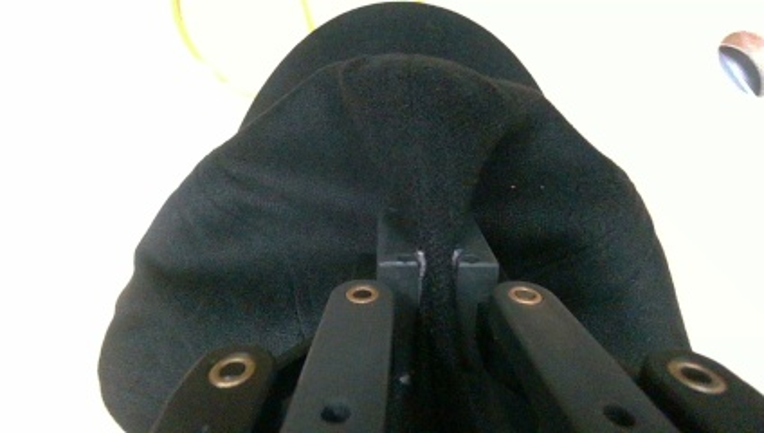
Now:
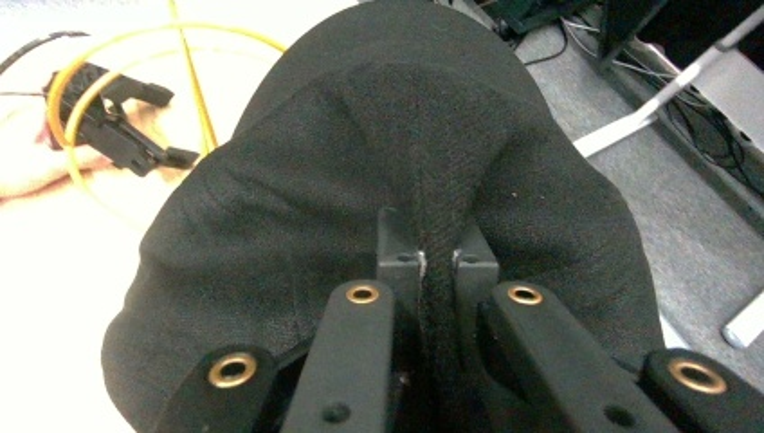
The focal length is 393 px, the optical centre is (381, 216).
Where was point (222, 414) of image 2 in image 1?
on the gripper
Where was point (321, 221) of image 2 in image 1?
moved
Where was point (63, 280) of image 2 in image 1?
[41, 59]
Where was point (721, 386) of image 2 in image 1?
on the gripper
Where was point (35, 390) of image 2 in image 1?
[21, 213]
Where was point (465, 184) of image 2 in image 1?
moved
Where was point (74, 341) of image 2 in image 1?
[67, 149]
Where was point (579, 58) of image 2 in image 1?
out of view
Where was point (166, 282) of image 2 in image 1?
moved
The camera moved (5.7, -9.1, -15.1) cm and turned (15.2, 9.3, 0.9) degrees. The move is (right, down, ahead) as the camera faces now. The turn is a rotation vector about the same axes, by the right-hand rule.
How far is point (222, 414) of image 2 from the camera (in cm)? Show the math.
Match in image 1: it moves with the camera, so can't triangulate
Depth by eye: about 5.1 cm
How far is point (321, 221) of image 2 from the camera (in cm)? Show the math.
Match in image 1: it moved, so can't triangulate
Depth by eye: about 12.2 cm
